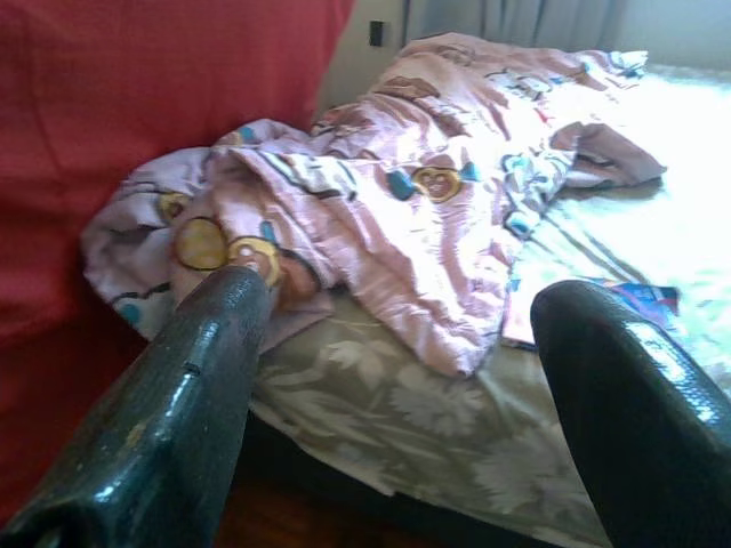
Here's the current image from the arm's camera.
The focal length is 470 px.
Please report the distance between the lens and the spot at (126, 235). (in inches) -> 23.8 inches
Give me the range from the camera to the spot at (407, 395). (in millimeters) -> 562 millimeters
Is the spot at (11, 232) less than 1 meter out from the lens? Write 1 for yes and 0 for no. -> 1
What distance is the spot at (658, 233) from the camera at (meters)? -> 0.773 meters
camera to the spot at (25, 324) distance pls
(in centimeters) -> 53.0 centimeters
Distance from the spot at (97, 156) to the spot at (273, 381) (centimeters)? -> 35.5 centimeters
